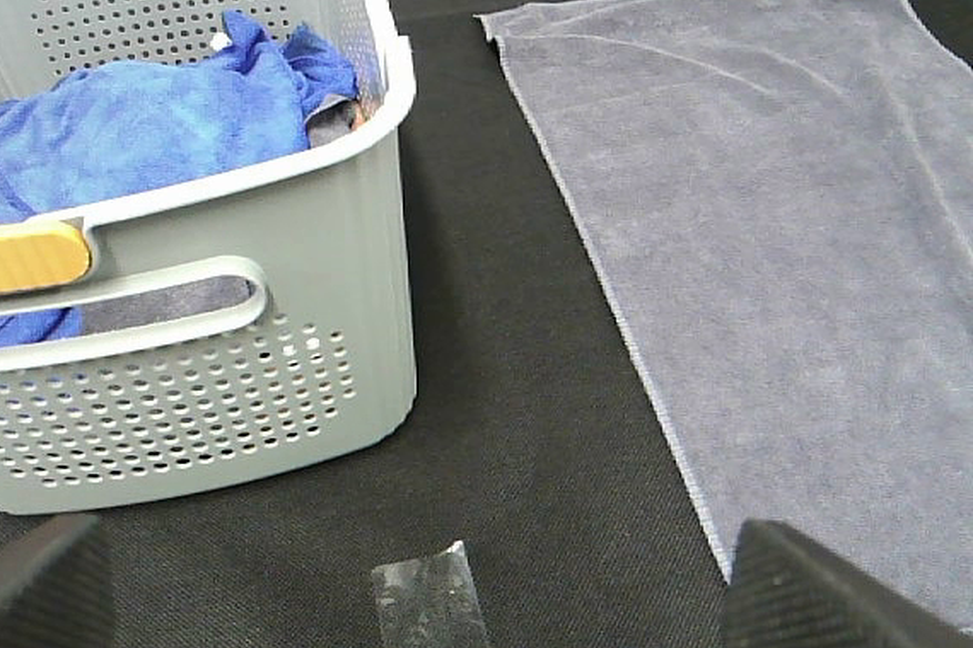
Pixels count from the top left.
What's the distance to the blue cloth seen at (x=139, y=123) from the camera position, in m?

about 0.438 m

Up-down offset from the TCP line to the blue cloth seen at (x=139, y=123), per the wrist camera, in m?

up: 0.029 m

How far left/right must the TCP travel to sit in line with the blue cloth seen at (x=139, y=123), in m?

left: 0.142 m

